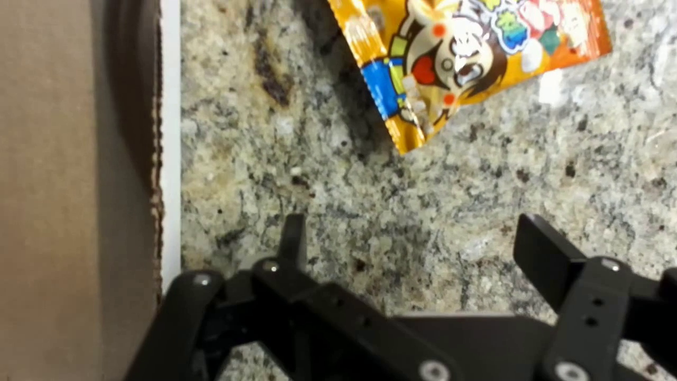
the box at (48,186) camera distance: 17.0 cm
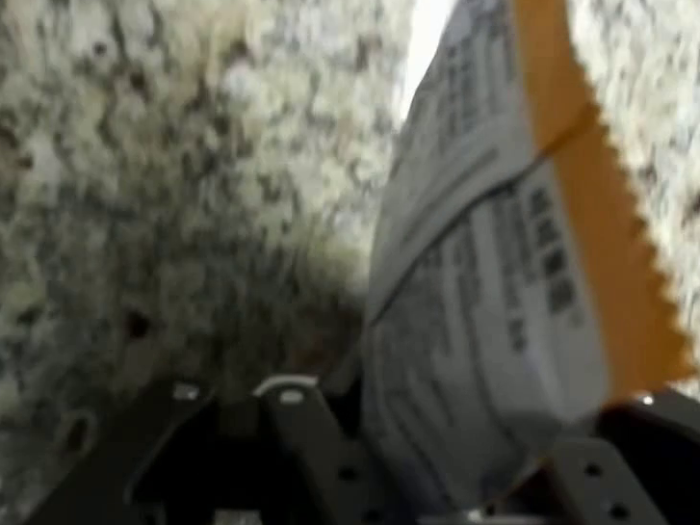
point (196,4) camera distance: 15.4 cm
